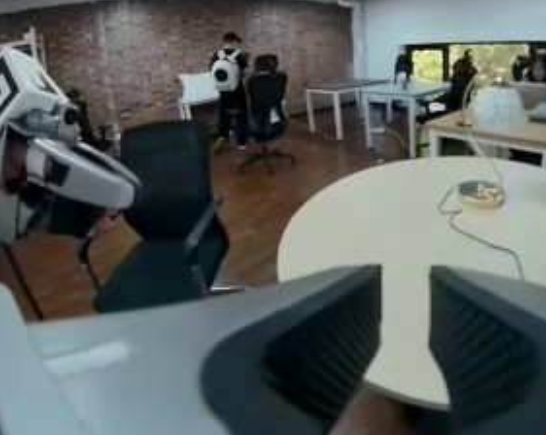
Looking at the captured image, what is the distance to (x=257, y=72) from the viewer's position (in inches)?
110.65

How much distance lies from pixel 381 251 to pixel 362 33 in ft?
19.820

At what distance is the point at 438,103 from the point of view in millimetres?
2793

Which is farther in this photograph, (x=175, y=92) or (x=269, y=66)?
(x=175, y=92)

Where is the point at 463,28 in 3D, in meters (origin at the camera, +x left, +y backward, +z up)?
(-2.744, -3.191, 2.888)

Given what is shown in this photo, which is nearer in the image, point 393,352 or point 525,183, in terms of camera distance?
point 393,352

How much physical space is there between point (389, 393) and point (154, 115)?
203.80 inches

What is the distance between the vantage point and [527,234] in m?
0.539

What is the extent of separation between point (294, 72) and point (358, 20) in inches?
68.42

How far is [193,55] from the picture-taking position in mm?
4606

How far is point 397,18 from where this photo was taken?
13.955ft

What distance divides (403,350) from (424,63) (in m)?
5.365

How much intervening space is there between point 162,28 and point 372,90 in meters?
3.470

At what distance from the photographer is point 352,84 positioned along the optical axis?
3859 millimetres

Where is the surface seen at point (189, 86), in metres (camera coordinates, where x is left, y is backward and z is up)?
(1.419, -4.589, 1.937)

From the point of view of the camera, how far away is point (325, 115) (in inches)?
213.57

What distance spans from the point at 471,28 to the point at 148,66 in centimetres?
512.2

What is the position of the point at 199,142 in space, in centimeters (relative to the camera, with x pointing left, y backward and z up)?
(33.2, -134.2, 31.0)

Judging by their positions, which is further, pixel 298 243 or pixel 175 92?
pixel 175 92

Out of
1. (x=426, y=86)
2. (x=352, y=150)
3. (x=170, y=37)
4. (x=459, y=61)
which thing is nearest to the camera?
(x=459, y=61)

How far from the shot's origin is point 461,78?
2176mm

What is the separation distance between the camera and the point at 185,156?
1.355 m

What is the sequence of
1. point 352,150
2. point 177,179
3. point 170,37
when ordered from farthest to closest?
point 170,37 > point 352,150 > point 177,179
